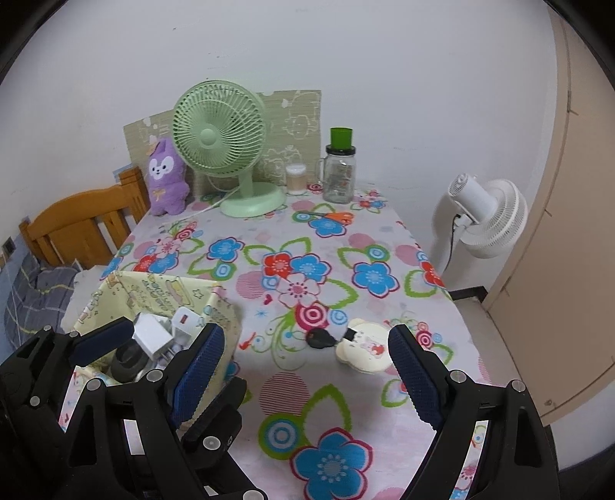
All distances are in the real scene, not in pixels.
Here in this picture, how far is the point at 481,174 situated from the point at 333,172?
0.637 m

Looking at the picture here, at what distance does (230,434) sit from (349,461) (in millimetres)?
188

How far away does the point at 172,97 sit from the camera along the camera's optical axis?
0.457m

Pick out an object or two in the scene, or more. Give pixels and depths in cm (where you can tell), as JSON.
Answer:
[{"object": "wooden chair", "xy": [80, 223]}, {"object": "green desk fan", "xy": [223, 142], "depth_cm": 38.5}, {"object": "black key fob", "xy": [319, 338], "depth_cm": 30.0}, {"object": "white fan", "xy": [484, 212], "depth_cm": 56.1}, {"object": "yellow patterned fabric bin", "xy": [153, 289], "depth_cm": 26.9}]

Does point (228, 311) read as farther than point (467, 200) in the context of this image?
No

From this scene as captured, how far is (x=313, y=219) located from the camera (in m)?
0.529

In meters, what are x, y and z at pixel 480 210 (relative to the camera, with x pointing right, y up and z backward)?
(0.536, 0.161, -0.565)

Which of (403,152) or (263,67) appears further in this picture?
(403,152)

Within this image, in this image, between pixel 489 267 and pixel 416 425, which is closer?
pixel 416 425

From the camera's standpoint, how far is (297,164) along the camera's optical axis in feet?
1.982

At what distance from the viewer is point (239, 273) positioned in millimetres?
400

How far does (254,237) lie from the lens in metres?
0.482

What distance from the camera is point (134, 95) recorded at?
41.8 centimetres

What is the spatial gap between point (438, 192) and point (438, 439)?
2.849 feet

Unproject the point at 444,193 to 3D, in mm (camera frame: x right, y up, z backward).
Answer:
(509, 255, -728)

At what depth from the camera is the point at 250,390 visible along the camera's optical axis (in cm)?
24.8

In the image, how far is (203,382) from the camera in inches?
3.33

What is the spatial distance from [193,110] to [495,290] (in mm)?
1564
